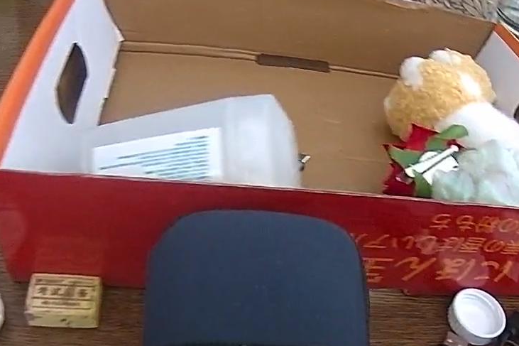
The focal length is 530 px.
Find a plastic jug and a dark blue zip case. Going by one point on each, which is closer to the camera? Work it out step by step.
Plastic jug: pixel (194, 146), depth: about 19.8 cm
Dark blue zip case: pixel (258, 330), depth: about 12.2 cm
Compare the depths: 12.2 < 19.8
Closer to the camera: dark blue zip case
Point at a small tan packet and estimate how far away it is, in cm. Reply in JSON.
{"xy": [64, 300], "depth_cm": 21.4}
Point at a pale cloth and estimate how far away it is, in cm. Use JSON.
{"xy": [485, 181], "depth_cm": 23.5}
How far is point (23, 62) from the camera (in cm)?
22.5
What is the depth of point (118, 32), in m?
0.369
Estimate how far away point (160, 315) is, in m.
0.130
